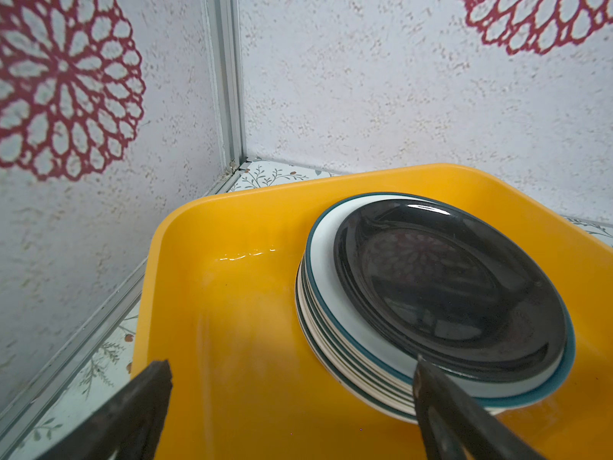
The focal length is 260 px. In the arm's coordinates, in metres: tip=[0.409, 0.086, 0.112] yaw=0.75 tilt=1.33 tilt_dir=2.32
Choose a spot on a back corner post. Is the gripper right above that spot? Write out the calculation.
Back corner post: pixel (229, 79)
Spot straight below the gripper: (284, 450)
Gap right in the picture ≈ -0.092 m
Gap up in the picture ≈ 0.412 m
Picture right, in the arm's axes = (cos(yaw), sin(yaw)) = (cos(0.75), sin(0.75)) = (0.732, 0.682)
Picture up, in the arm's axes = (-sin(yaw), cos(yaw)) = (-0.682, 0.732)
Move = gap right × picture right + gap up × picture up = -0.092 × (0.732, 0.682) + 0.412 × (-0.682, 0.732) = (-0.348, 0.239) m
Target = tip + move = (0.409, 0.086) + (-0.348, 0.239) = (0.061, 0.325) m
Distance to move = √((-0.348)² + 0.239²) = 0.422 m
Lined up (within 0.02 m)? 0.422 ≥ 0.02, so no
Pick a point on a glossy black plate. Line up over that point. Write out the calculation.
Glossy black plate: pixel (450, 286)
Spot straight below the gripper: (284, 450)
Gap right in the picture ≈ 0.124 m
Gap up in the picture ≈ 0.081 m
Picture right, in the arm's axes = (cos(yaw), sin(yaw)) = (cos(0.75), sin(0.75)) = (0.732, 0.682)
Picture up, in the arm's axes = (-sin(yaw), cos(yaw)) = (-0.682, 0.732)
Move = gap right × picture right + gap up × picture up = 0.124 × (0.732, 0.682) + 0.081 × (-0.682, 0.732) = (0.036, 0.144) m
Target = tip + move = (0.409, 0.086) + (0.036, 0.144) = (0.445, 0.230) m
Distance to move = √(0.036² + 0.144²) = 0.148 m
Lined up to begin with (within 0.02 m)? 0.148 ≥ 0.02, so no
